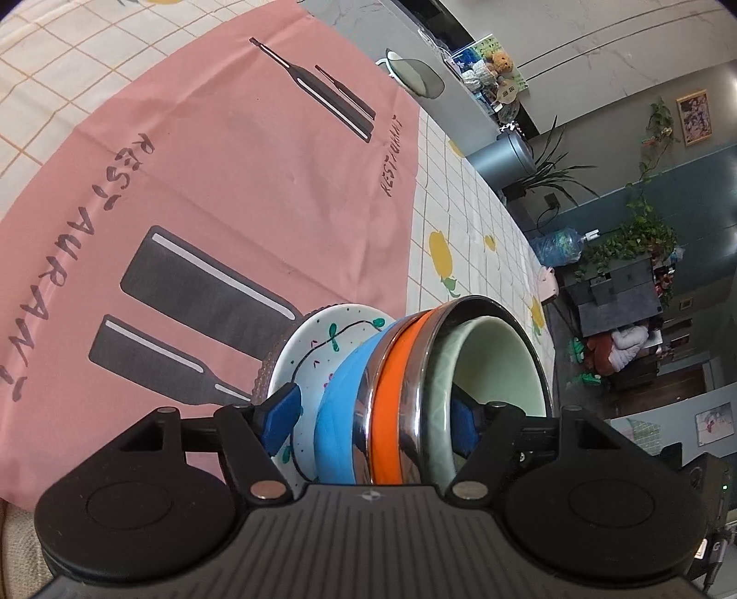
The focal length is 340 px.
Looking through the camera, pixel 656,336 is about 254.8 centimetres away.
Of pixel 511,39 and pixel 152,374, the one farther from the camera is pixel 511,39.
The image puts pixel 149,154 at a depth of 16.1 centimetres.
As far as I can tell, pixel 490,529 is 4.8 centimetres from the camera.
